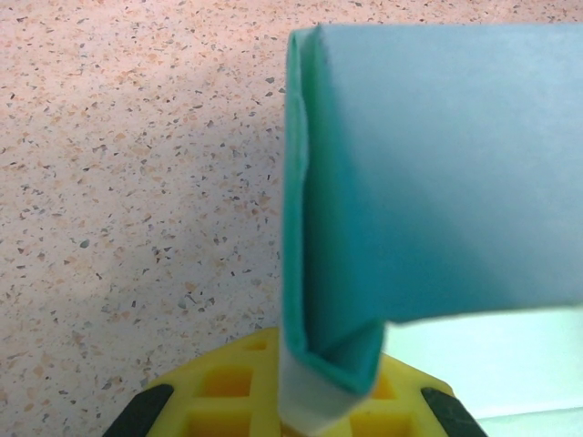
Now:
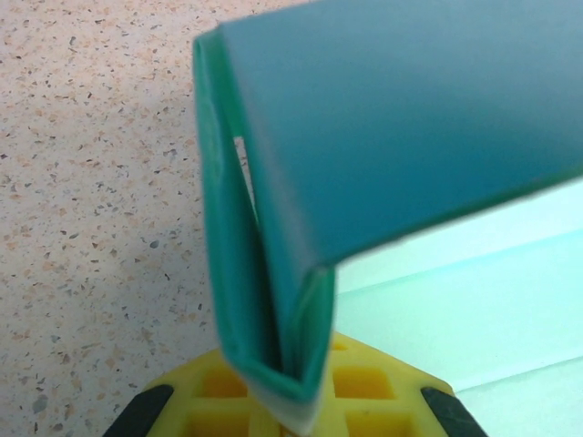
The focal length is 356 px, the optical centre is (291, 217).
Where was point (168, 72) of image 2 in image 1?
[97, 66]
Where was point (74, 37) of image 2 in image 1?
out of view
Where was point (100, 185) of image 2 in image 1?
[26, 188]
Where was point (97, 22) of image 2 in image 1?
[18, 19]
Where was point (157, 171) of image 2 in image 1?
[86, 169]
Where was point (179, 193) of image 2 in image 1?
[110, 189]
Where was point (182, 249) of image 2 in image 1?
[114, 246]
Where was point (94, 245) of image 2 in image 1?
[20, 250]
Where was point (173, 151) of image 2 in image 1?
[103, 147]
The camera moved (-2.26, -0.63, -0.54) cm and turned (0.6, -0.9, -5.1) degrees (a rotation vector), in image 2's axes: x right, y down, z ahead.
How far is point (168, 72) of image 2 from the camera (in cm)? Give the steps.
Same point in image 1: (97, 66)
Lens distortion: small
With the camera's turn undone = (97, 66) rotated by (-0.6, 0.9, 5.1) degrees = (119, 55)
Shift in x = 119 - 168 = -49 px
Pixels from centre = 119 - 291 = -172 px
Depth = (focal length · move right - pixels from centre · move ahead) / shift = (356 · (-2.26) - (-172) · (-0.54)) / (-49) = (-804.56 - 92.88) / (-49) = -897.44 / (-49) = 18.3 cm
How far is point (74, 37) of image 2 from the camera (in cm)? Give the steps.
Same point in image 1: out of view, so can't triangulate
Depth ≈ 18.4 cm
